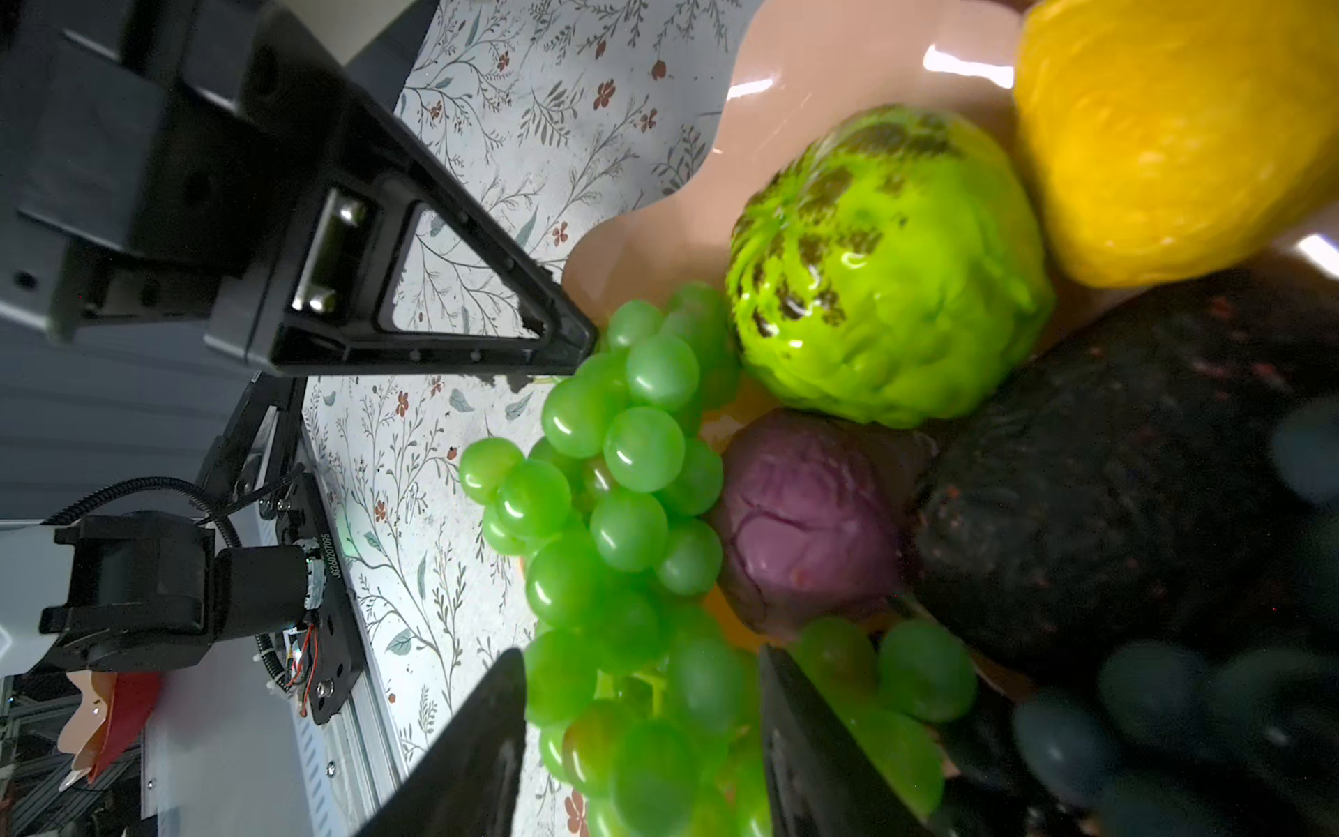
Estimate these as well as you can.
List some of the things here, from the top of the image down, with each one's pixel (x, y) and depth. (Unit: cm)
- pink plate: [802, 68]; 13.4 cm
- green artificial fruit: [893, 274]; 8.9 cm
- black avocado: [1123, 484]; 8.4 cm
- purple onion: [809, 518]; 10.7 cm

